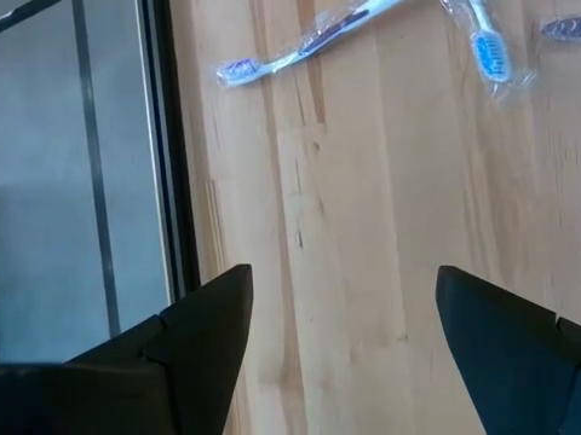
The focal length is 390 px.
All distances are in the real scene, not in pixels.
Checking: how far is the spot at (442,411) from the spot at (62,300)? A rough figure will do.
219 centimetres.
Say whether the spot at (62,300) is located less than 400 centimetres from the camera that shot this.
Yes.
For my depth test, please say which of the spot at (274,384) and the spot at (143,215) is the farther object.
The spot at (143,215).
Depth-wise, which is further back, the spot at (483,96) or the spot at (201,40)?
The spot at (201,40).
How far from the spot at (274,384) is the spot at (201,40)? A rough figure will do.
30 centimetres.
